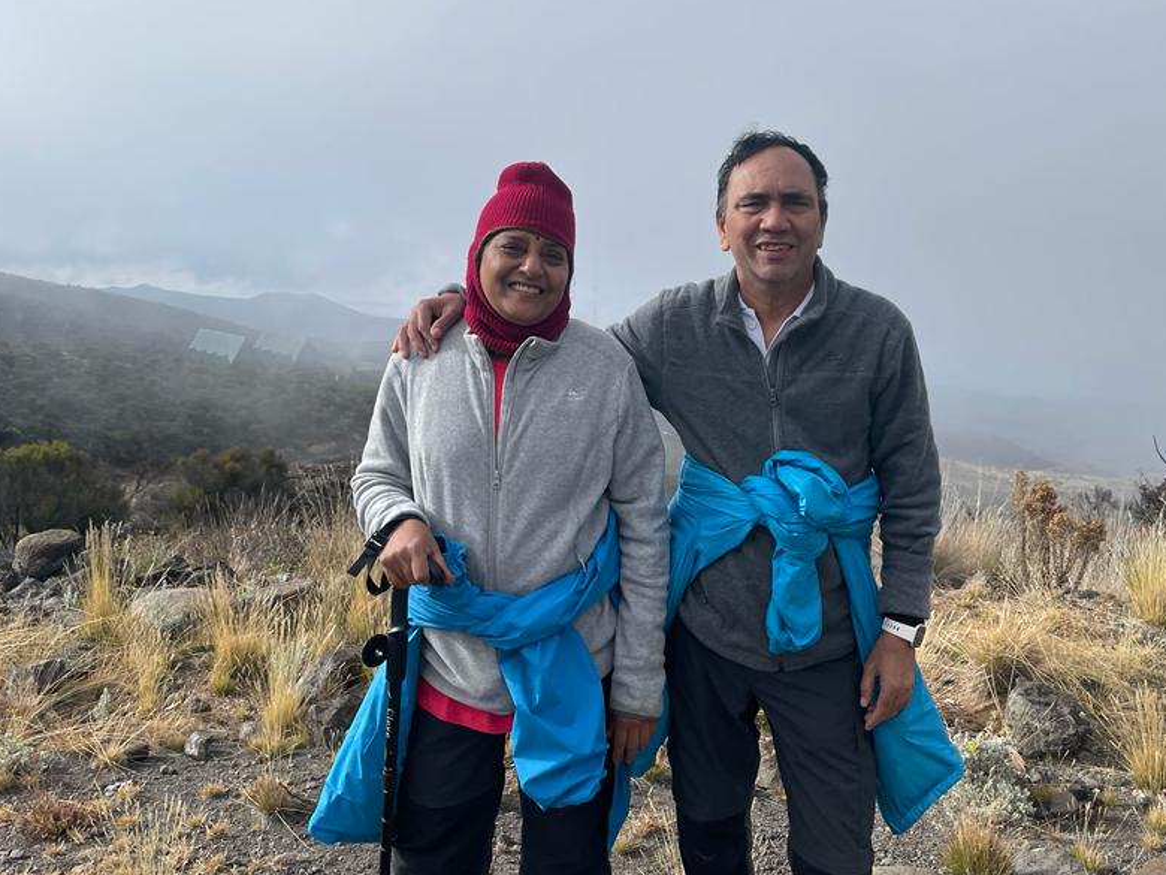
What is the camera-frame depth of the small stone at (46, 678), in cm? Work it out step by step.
Edges: (10, 688), (78, 665)
Physical size parallel to the image plane ~ 37.1 cm
Size in the image = sqrt((78 - 10)**2 + (688 - 665)**2) = 72 px
Focal length ~ 840 px
Distance = focal length * physical size / size in the image = 840 * 37.1 / 72 = 432.8 cm
